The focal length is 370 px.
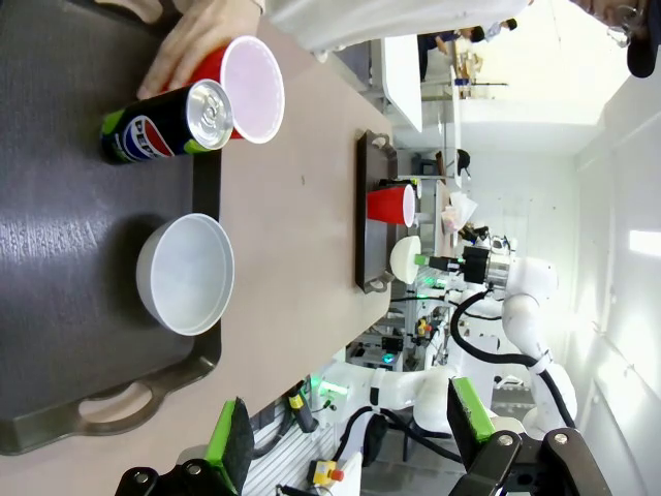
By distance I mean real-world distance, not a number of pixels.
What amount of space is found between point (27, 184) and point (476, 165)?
4763 mm

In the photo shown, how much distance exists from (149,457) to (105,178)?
0.289m

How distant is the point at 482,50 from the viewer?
348.5 cm

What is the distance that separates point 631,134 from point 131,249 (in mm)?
3751

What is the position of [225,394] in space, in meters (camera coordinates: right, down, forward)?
(-0.137, 0.185, 0.456)

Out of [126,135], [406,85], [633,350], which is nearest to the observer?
[126,135]

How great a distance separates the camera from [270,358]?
0.553 metres

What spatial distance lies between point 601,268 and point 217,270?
3.923m

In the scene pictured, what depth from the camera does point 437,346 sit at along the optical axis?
111.28 inches

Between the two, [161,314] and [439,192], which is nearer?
[161,314]

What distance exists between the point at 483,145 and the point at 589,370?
284.8 cm

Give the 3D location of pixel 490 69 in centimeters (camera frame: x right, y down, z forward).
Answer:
(174.1, -200.3, 348.7)

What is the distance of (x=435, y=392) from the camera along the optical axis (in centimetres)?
92.2

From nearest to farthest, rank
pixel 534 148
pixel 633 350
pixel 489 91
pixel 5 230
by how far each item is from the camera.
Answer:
1. pixel 5 230
2. pixel 633 350
3. pixel 489 91
4. pixel 534 148

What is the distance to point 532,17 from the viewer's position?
10.170 ft

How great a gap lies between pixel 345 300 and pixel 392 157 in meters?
0.484

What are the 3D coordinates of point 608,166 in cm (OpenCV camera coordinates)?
(281.8, -87.8, 297.6)

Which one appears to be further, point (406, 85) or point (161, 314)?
point (406, 85)

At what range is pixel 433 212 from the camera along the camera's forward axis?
8.310 ft

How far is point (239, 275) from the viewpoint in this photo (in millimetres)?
478

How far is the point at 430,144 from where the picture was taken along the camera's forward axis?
13.809 ft

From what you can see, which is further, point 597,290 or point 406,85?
point 597,290

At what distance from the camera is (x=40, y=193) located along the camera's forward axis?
225mm
